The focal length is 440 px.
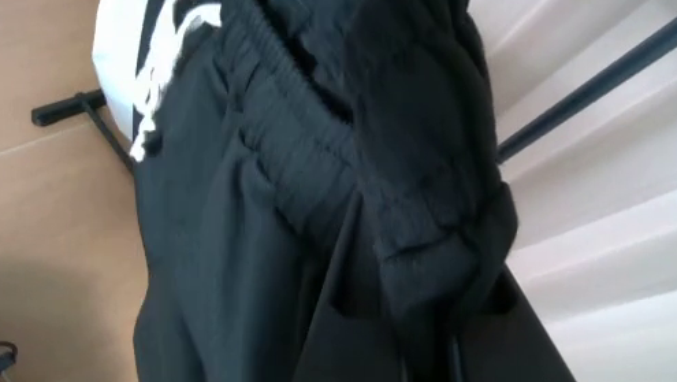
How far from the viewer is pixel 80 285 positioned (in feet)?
3.404

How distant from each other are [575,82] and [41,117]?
1207mm

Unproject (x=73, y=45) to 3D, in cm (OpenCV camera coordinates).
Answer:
(-73.6, -40.4, 128.2)

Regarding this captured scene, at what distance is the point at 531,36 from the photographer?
0.678m

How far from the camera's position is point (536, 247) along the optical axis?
0.830 meters

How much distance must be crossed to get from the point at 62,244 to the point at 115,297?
0.567 ft

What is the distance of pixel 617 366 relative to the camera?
820 mm

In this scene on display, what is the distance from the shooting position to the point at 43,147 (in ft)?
3.709

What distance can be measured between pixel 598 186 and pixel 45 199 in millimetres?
1181

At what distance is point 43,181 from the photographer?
3.605 ft

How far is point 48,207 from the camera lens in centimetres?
108.0

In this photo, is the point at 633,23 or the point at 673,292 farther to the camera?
the point at 673,292

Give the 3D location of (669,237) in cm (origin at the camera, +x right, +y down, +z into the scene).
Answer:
(51.4, 7.2, 64.0)

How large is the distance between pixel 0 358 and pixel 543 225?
96.6 cm

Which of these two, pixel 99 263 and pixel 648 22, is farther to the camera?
pixel 99 263

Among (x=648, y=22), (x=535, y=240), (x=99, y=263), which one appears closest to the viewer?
(x=648, y=22)

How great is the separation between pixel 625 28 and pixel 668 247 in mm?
350

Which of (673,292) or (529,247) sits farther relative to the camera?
(529,247)

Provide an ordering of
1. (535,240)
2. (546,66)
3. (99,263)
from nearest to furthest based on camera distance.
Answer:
(546,66) < (535,240) < (99,263)

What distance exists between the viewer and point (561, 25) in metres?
0.626

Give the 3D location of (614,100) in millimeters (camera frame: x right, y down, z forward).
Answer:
(418, -137, 633)

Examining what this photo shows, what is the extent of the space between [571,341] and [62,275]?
3.680ft

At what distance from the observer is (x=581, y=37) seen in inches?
23.37
